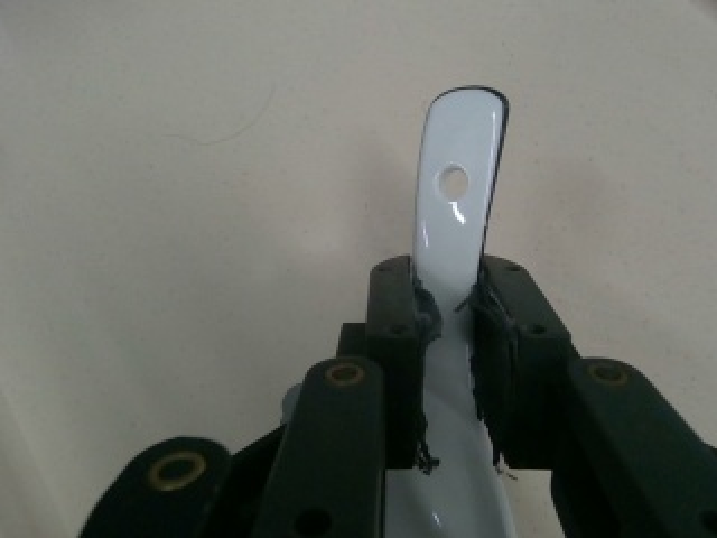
**How much further away from here is point [180, 151] than point [529, 422]? Report lengths in inches. Digits only.**
4

**Estimate the distance from the camera to point [162, 189]. Report lengths in inches. Digits only.**
7

**What distance is point [715, 409] from the camera at? Report lengths in inches. Digits only.**
5

**So is point [525, 50] further from the camera than 10 inches, would you say? Reply YES or NO.**
NO

**In this picture, how far from the camera is point [543, 409]? Report lengths in inches. Digits only.**
3

**So how far away from us is point [84, 308] in this picture? Report lengths in inches. Digits only.**
6

